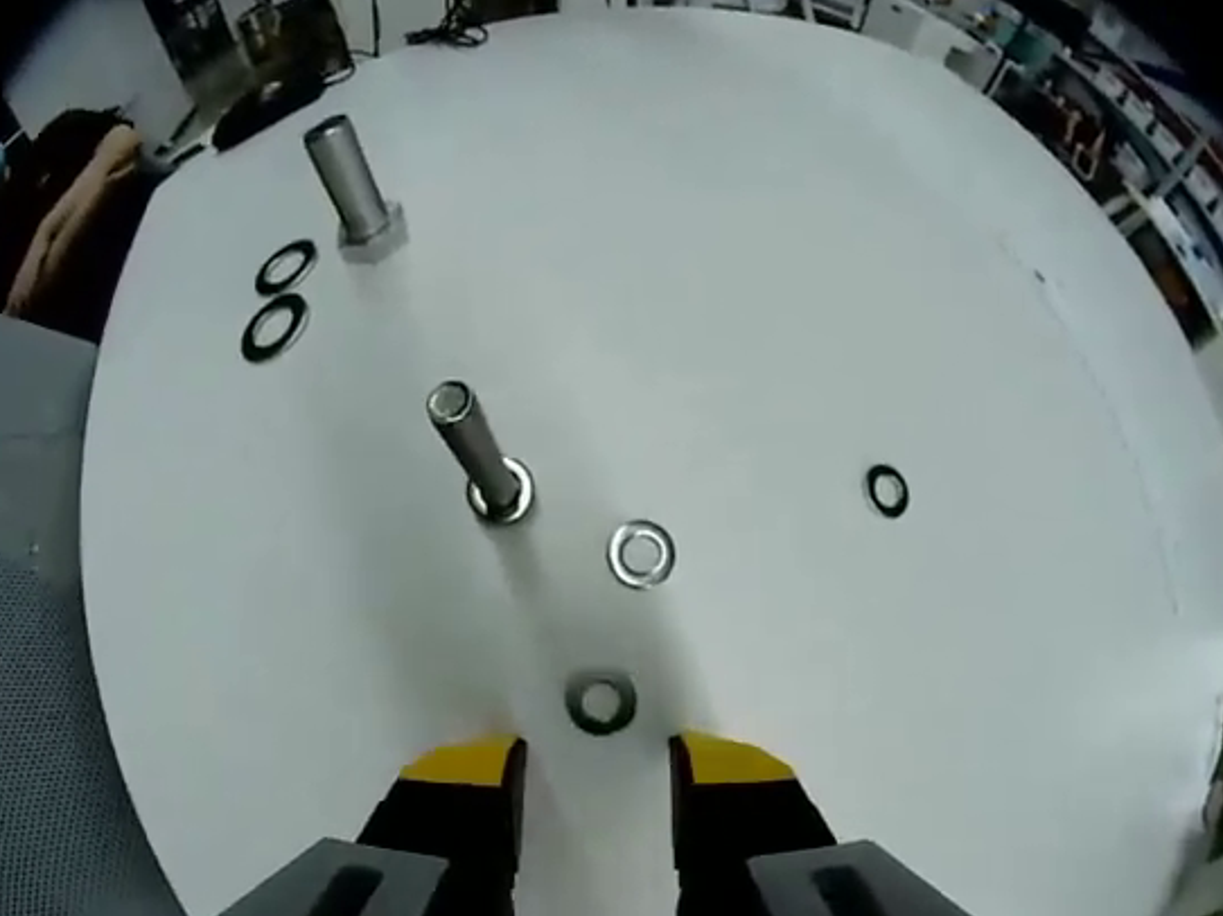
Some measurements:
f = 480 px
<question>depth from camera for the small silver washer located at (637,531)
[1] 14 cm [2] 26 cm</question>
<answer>[1] 14 cm</answer>
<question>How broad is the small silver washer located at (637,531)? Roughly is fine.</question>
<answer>2 cm</answer>
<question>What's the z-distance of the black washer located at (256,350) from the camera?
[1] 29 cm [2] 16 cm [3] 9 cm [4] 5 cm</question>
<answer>[2] 16 cm</answer>
